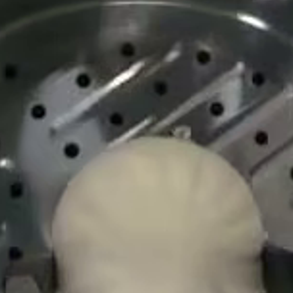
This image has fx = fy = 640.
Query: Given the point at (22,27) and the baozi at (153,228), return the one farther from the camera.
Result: the point at (22,27)
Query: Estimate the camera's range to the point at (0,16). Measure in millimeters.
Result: 264 millimeters
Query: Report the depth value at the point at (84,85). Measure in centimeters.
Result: 29.1 centimeters
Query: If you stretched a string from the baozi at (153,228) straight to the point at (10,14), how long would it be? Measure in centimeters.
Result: 11.3 centimeters
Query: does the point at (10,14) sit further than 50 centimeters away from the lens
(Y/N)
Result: N
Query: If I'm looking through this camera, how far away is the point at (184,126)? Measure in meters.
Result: 0.292 meters
